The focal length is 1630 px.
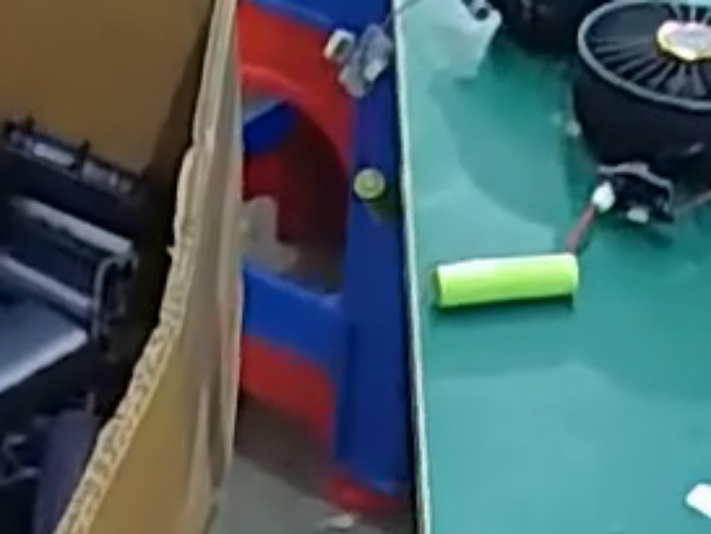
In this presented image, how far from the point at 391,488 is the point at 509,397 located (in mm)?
961

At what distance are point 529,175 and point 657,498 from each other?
7.27 inches

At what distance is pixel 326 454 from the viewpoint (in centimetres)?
151.6

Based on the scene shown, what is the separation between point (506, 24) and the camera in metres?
0.694

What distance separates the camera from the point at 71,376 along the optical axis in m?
0.573

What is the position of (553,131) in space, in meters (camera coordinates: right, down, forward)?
(0.079, -0.054, 0.645)

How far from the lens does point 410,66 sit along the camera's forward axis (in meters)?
0.689

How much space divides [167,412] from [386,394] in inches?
40.10

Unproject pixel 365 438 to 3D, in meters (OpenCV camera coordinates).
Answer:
(0.010, 0.151, 1.453)

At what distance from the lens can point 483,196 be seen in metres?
0.613

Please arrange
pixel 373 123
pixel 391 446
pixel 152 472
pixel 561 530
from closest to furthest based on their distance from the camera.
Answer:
1. pixel 152 472
2. pixel 561 530
3. pixel 373 123
4. pixel 391 446

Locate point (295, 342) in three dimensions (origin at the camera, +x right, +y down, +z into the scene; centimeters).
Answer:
(-5.1, 6.5, 141.6)

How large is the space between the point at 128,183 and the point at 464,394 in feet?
0.679

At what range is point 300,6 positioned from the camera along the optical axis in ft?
4.163

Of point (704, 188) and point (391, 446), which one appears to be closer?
point (704, 188)

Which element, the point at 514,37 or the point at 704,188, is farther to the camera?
the point at 514,37

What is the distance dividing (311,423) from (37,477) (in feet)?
3.183

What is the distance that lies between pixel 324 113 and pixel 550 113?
0.708 m

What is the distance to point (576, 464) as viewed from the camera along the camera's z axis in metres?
0.484

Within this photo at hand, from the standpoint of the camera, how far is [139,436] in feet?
1.307

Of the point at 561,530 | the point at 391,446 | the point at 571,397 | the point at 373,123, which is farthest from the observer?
the point at 391,446

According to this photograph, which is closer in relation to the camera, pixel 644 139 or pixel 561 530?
pixel 561 530

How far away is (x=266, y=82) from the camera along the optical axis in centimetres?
132.5
